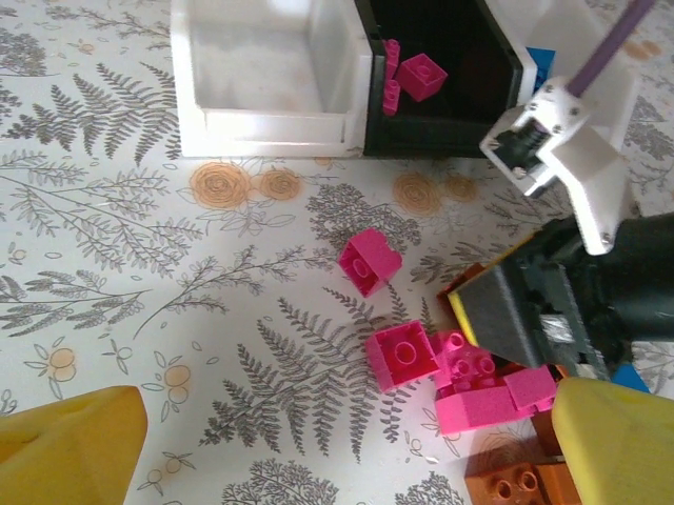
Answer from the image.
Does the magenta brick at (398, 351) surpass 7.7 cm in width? No.
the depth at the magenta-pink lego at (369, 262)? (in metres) 0.24 m.
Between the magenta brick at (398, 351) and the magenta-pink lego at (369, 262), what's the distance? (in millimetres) 54 mm.
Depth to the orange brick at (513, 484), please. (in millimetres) 215 mm.
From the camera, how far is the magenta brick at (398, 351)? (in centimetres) 23 cm.
